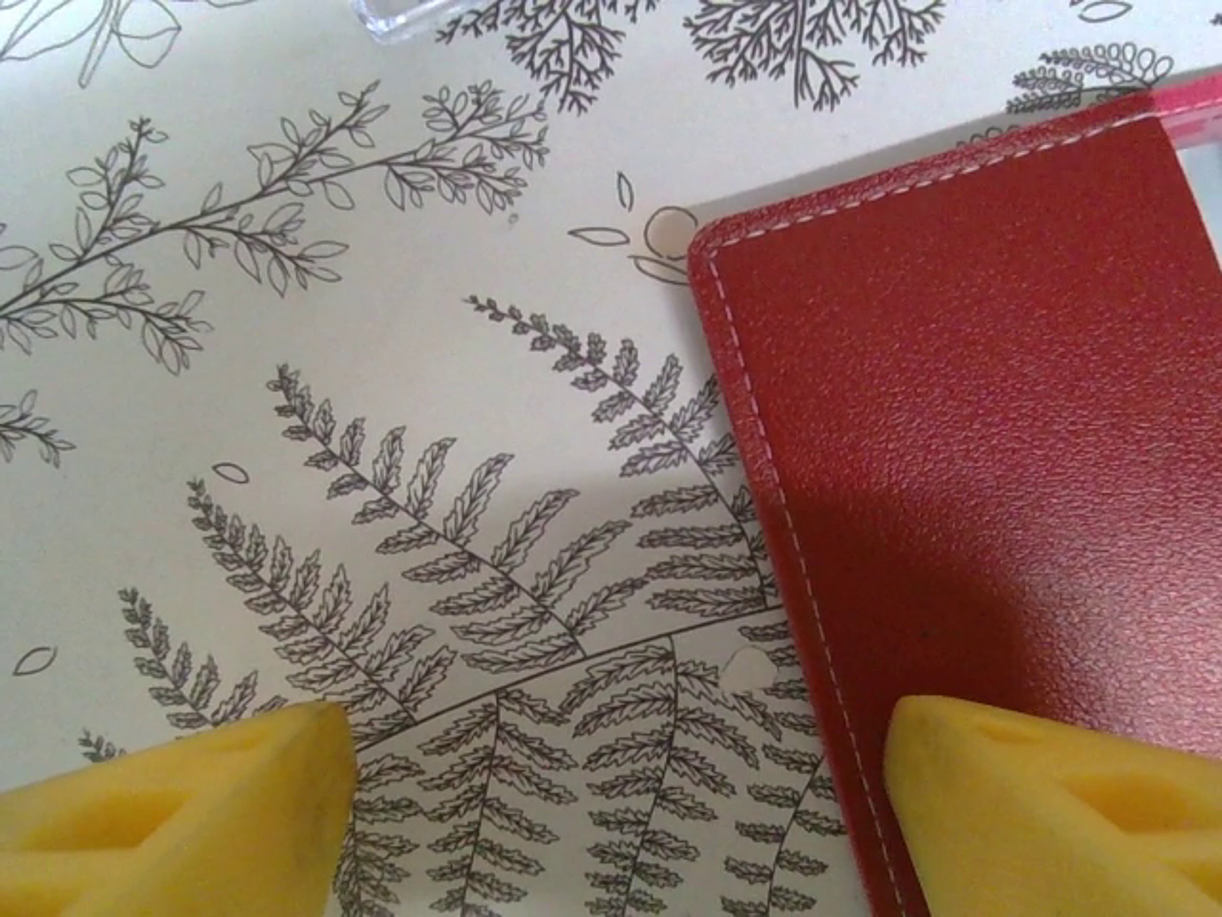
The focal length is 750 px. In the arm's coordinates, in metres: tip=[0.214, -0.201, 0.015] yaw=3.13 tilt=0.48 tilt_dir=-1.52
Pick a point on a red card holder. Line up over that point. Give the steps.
Red card holder: at (965, 342)
Where the gripper would land: (632, 721)
Error right in the image ~ 0.042 m
Error up in the image ~ 0.047 m
Image right, in the arm's axes = (cos(yaw), sin(yaw)) = (cos(3.13), sin(3.13)) = (-1.000, 0.012)
Image up, in the arm's axes = (-sin(yaw), cos(yaw)) = (-0.012, -1.000)
Move = error right * image right + error up * image up = 0.042 * (-1.000, 0.012) + 0.047 * (-0.012, -1.000) = (-0.043, -0.046) m
Target = tip + move = (0.214, -0.201) + (-0.043, -0.046) = (0.171, -0.247) m
Distance to move = sqrt((-0.043)**2 + (-0.046)**2) = 0.063 m
Already lined up (within 0.02 m)? 0.063 >= 0.02, so no
